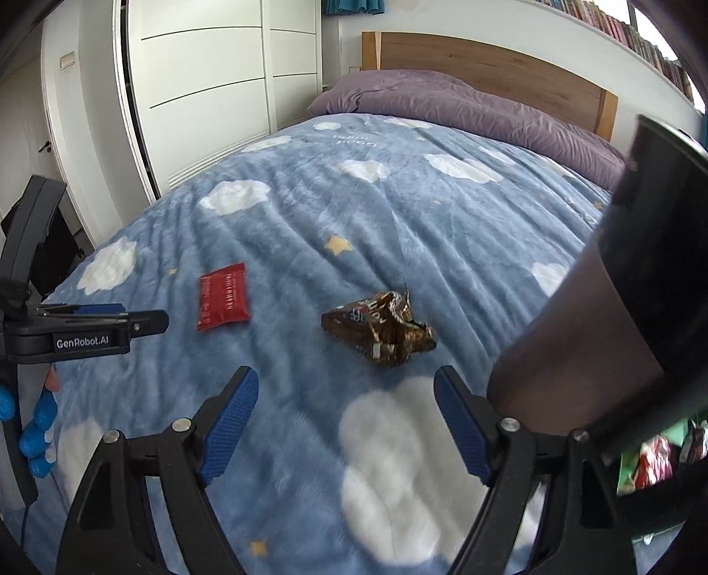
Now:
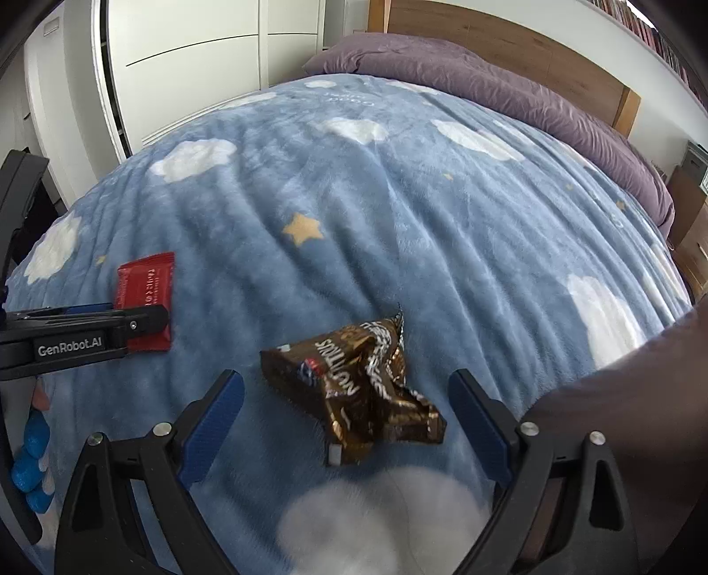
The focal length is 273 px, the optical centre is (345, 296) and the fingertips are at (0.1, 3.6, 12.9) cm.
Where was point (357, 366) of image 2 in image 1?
[384, 309]
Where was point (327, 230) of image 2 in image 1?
[353, 245]
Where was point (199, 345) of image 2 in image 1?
[275, 318]
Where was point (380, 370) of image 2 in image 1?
[397, 311]
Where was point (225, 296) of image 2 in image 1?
[291, 288]
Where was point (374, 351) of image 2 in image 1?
[392, 299]
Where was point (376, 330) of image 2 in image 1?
[393, 292]
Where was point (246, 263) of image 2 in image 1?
[303, 267]
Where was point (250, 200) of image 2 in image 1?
[294, 227]
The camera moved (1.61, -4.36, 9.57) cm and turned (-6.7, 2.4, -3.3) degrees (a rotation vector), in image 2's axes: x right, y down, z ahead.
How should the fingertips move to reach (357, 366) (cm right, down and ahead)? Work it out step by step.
In image 1: (384, 309)
Lens distortion: small
Without the rotation = (384, 309) rotated by (6.7, -2.4, 3.3) degrees = (373, 279)
Shift in y = 279 - 366 = -87 px
Pixels from centre = 279 - 296 = -17 px
Depth = (focal length × move down - pixels from centre × move ahead) / shift = (273 × (-4.36) - (-17) × 9.57) / (-87) = (-1190.28 - (-162.69)) / (-87) = -1027.59 / (-87) = 11.8 cm
Right of the camera = (x - centre x) × depth / focal length = (357 - 345) × 11.8 / 273 = 0.5 cm
Down from the camera = (y - centre y) × depth / focal length = (366 - 296) × 11.8 / 273 = 3.0 cm
Offset = (right, down, depth) - fingertips = (0.5, 3.0, 11.8) - (0.1, 3.6, 12.9) = (0.4, -0.6, -1.1) cm
Between the fingers? yes
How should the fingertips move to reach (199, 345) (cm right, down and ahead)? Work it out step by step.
In image 1: (275, 318)
Lens distortion: too large to triangulate
Depth ≈ 15.1 cm
Right of the camera ≈ -9.1 cm
Down from the camera ≈ 3.1 cm
Offset = (right, down, depth) - fingertips = (-9.1, 3.1, 15.1) - (0.1, 3.6, 12.9) = (-9.2, -0.5, 2.2) cm
Between the fingers? no
